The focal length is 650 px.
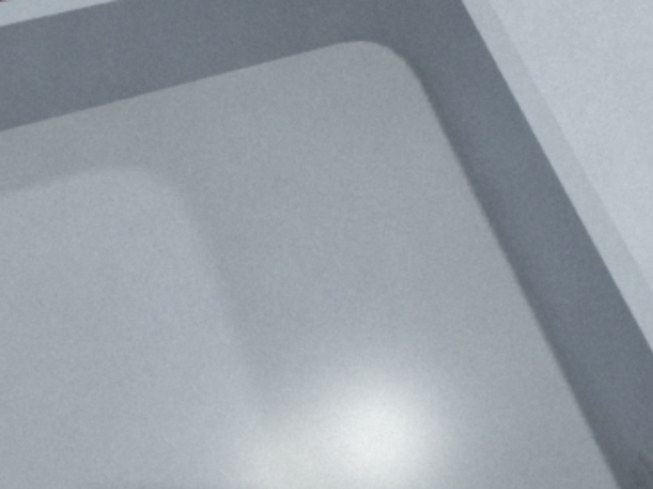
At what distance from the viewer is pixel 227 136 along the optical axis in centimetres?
20.7

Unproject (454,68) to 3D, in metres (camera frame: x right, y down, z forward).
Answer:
(0.039, -0.054, 0.196)

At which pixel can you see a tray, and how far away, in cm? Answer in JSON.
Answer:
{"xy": [284, 284], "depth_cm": 19.0}

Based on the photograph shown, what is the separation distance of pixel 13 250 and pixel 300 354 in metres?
0.087

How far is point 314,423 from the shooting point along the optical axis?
0.177 m

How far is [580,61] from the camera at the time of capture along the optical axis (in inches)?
8.96

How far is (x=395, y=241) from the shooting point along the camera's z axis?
7.74 inches

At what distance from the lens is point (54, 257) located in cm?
19.1

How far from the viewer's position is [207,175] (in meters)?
0.202

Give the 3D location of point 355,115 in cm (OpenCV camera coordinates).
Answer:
(1.0, -4.3, 21.2)

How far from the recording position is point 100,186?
19.9 cm

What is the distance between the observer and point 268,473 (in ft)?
0.566
